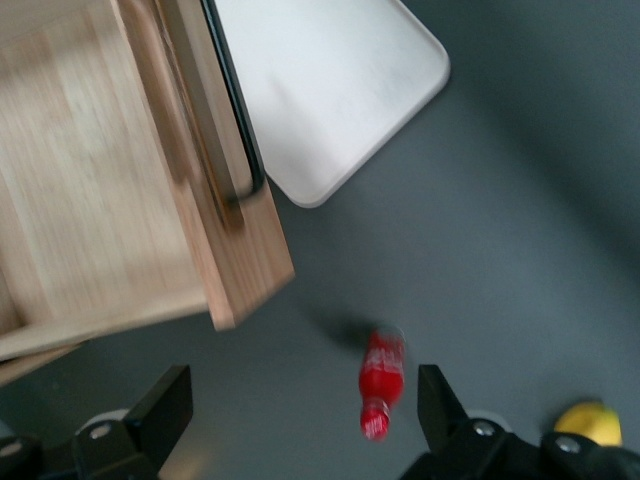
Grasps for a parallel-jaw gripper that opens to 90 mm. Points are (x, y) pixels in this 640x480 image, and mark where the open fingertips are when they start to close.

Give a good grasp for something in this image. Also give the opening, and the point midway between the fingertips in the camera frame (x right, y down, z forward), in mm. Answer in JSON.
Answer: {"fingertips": [[342, 406], [410, 398]], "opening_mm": 72, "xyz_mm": [53, 168, 397]}

